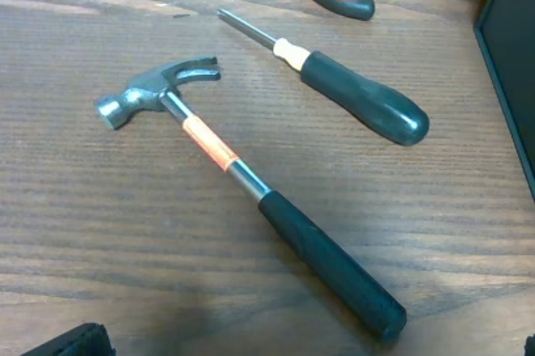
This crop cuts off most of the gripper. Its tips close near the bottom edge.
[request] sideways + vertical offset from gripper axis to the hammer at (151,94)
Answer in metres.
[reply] left: 0.086; up: 0.026
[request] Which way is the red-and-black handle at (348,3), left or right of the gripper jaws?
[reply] right
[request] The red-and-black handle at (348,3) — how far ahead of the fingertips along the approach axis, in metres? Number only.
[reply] 0.222
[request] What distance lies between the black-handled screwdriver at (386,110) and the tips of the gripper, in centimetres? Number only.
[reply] 15.0
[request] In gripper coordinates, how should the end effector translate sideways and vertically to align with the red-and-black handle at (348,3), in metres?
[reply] right: 0.017; up: 0.067
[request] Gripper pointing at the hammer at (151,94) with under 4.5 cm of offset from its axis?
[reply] No
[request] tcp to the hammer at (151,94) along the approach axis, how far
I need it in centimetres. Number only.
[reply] 14.7
